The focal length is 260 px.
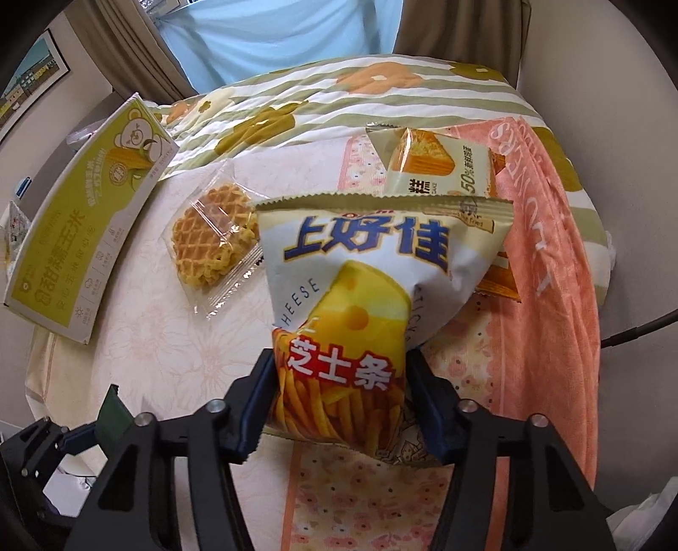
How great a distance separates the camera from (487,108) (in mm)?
496

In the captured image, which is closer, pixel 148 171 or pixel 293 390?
pixel 293 390

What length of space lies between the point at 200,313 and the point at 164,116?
1340 millimetres

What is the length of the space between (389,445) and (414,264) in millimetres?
70

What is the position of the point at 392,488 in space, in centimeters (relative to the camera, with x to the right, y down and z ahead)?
(2.8, 10.9, 10.8)

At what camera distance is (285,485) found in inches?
4.60

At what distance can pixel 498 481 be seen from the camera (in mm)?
92

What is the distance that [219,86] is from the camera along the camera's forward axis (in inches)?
43.03

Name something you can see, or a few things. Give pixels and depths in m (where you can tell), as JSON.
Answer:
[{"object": "yellow-green box", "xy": [72, 229]}, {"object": "cake packet", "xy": [440, 169], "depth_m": 0.121}, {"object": "clear wrapper", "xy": [212, 233]}, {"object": "orange floral cloth", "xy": [546, 271], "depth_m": 0.102}, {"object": "striped quilt", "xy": [339, 101], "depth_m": 0.610}]

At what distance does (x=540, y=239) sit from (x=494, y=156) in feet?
0.252

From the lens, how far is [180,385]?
15.4cm

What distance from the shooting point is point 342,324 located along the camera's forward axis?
8.1cm

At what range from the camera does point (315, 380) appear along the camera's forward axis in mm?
84

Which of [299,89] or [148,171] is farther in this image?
[299,89]

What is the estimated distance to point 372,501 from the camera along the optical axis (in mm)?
106

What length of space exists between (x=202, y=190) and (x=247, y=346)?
193 millimetres

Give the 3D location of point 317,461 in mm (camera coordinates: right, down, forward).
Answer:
(-12, 96, 121)

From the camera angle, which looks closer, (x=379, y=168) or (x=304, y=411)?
(x=304, y=411)
